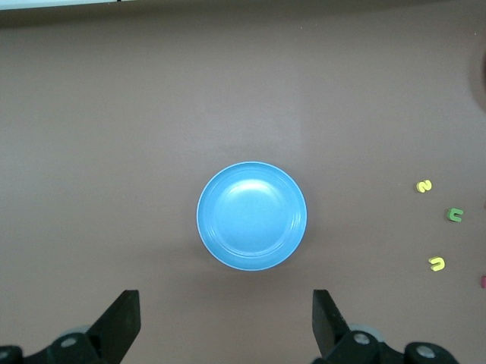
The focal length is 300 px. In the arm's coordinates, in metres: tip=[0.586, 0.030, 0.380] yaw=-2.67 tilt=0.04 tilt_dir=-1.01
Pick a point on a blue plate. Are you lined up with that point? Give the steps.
Blue plate: at (252, 211)
Where the gripper would land: (241, 209)
Gap right in the image ~ 0.020 m
Gap up in the image ~ -0.005 m
Image right, in the arm's axes = (cos(yaw), sin(yaw)) = (cos(-2.67), sin(-2.67)) = (-0.891, -0.454)
Image up, in the arm's axes = (-sin(yaw), cos(yaw)) = (0.454, -0.891)
Move = gap right * image right + gap up * image up = 0.020 * (-0.891, -0.454) + (-0.005) * (0.454, -0.891) = (-0.020, -0.005) m
Goal = tip + move = (0.586, 0.030) + (-0.020, -0.005) = (0.566, 0.025) m
Length of the move = sqrt((-0.020)**2 + (-0.005)**2) = 0.021 m
Lined up (within 0.02 m)? 0.021 >= 0.02, so no
